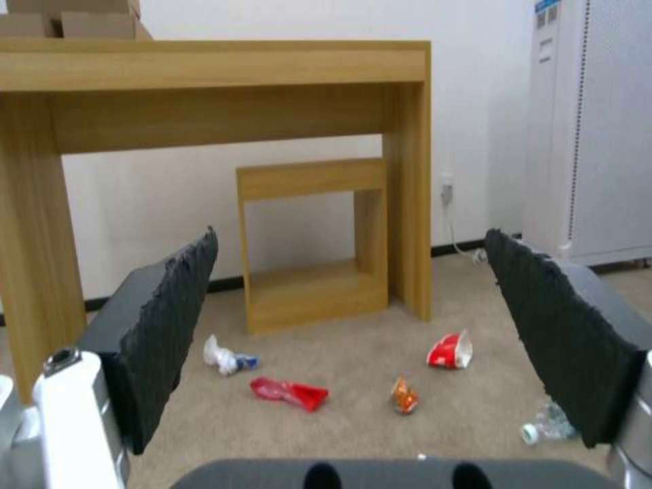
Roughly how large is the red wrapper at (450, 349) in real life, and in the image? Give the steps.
True span: about 12.3 cm
Edge pixels: (431, 349), (472, 349)
Span in pixels = 472 - 431 = 41 px
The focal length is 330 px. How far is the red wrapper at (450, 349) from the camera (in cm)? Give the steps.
Depth = focal length * true span / span in pixels = 330 * 12.3 / 41 = 99.0 cm
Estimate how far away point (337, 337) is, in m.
1.203
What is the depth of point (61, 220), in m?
1.196
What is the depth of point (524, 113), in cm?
201.5
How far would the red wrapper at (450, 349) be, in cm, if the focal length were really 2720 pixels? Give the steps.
Depth = focal length * true span / span in pixels = 2720 * 12.3 / 41 = 816.0 cm
